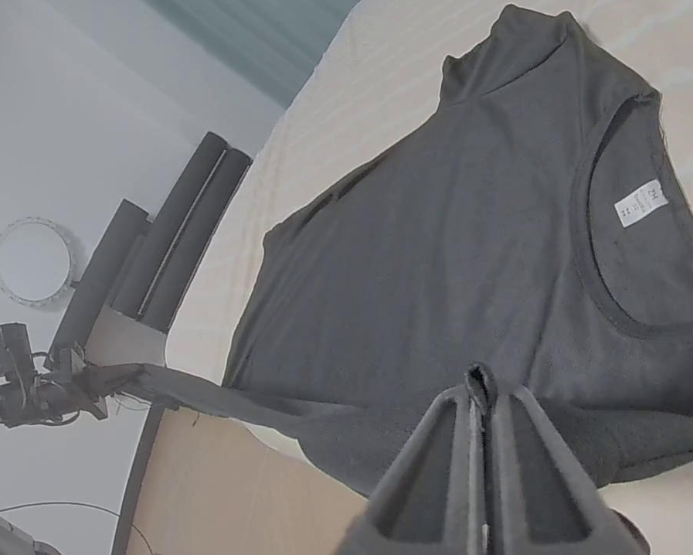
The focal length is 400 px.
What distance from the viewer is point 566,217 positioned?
233mm

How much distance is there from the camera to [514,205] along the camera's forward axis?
0.277m

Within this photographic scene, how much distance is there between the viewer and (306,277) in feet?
1.704

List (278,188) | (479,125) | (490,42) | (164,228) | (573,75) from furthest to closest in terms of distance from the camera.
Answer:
1. (164,228)
2. (278,188)
3. (490,42)
4. (479,125)
5. (573,75)

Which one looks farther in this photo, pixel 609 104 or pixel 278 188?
pixel 278 188

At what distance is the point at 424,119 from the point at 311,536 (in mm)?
1040

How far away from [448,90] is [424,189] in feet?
0.466

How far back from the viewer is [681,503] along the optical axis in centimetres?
13.1

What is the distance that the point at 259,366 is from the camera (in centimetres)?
51.8

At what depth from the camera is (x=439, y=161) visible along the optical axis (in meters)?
0.385

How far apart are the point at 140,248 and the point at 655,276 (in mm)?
2491

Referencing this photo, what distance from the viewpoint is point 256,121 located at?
2801mm

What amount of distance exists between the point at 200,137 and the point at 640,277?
107.81 inches

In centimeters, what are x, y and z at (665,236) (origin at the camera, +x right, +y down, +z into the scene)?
(17.1, -1.5, 17.3)

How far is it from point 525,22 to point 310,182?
452 mm

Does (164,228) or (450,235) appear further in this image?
(164,228)

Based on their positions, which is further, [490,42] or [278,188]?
[278,188]

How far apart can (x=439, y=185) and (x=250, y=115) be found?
2.722 metres

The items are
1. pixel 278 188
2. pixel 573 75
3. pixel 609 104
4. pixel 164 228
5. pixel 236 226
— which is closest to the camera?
pixel 609 104

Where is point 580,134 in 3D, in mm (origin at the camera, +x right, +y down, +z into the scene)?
(167, -100, 243)

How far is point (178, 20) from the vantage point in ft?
7.490

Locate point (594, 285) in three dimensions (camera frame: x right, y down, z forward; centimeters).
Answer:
(13.9, 1.0, 20.2)

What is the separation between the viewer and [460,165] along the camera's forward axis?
353 millimetres
